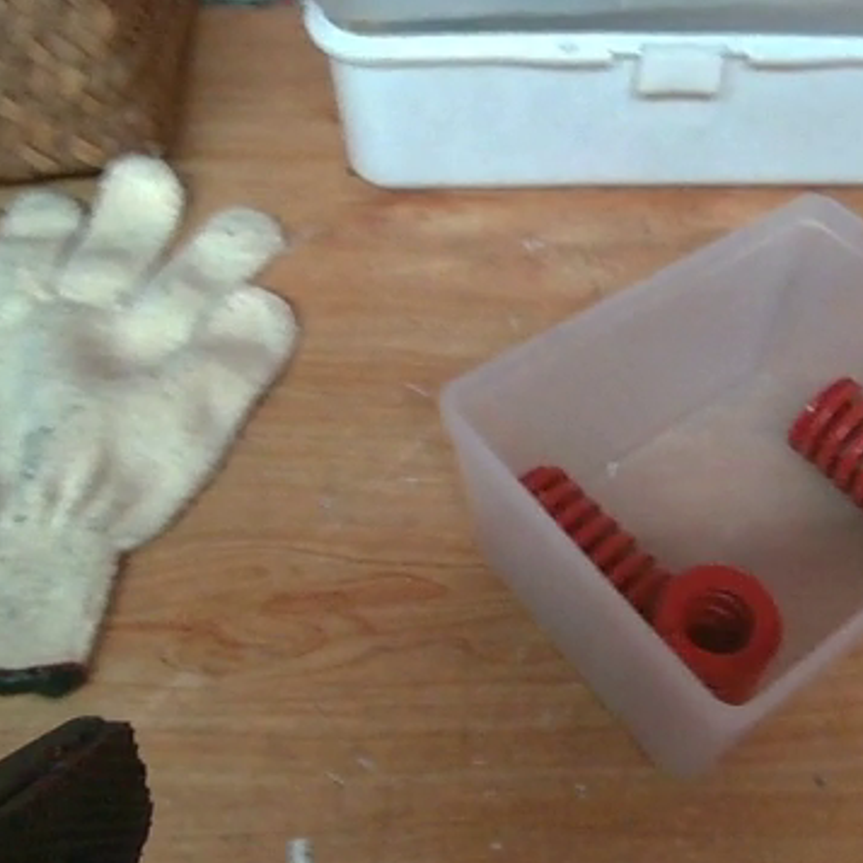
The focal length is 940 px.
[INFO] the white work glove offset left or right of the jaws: left 6.1 inches
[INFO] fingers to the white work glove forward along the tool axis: 7.7 inches
